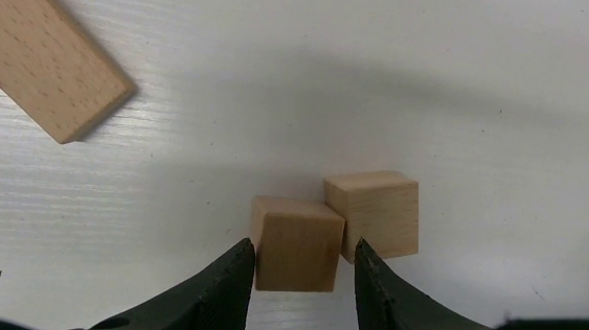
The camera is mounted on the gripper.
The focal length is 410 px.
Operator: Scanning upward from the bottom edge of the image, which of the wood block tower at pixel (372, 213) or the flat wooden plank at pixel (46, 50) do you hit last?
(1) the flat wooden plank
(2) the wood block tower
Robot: (1)
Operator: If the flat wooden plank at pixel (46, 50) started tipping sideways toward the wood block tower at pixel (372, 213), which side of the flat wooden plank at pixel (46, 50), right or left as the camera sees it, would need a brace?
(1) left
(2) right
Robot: (2)
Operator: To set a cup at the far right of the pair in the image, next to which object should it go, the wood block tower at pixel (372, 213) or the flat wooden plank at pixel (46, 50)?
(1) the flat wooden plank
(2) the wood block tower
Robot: (2)
